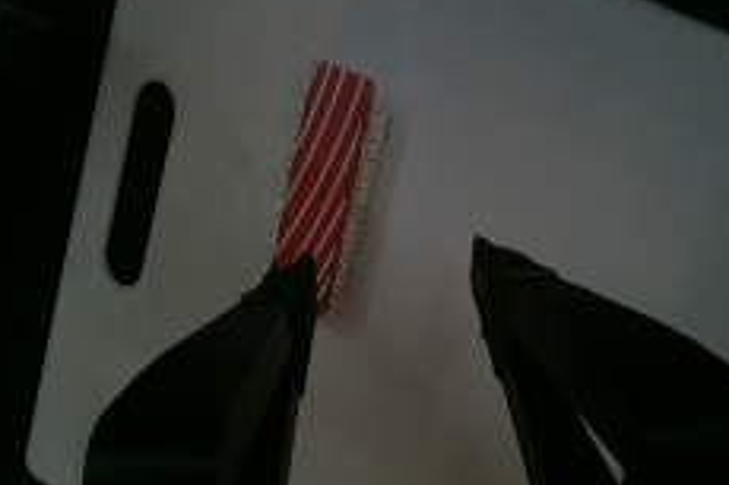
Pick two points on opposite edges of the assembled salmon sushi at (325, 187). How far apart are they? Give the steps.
Actual size: about 3.2 cm
Edges: (285, 177), (362, 196)
Apparent size = sqrt((362 - 285)^2 + (196 - 177)^2) = 79 px
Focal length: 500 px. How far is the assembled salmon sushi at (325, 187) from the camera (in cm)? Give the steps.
Depth = focal length * actual size / apparent size = 500 * 3.2 / 79 = 20.3 cm
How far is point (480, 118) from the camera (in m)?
0.218
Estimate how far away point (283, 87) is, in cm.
23.0
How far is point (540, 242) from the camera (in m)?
0.217
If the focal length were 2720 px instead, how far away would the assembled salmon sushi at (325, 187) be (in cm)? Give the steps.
Depth = focal length * actual size / apparent size = 2720 * 3.2 / 79 = 110.2 cm
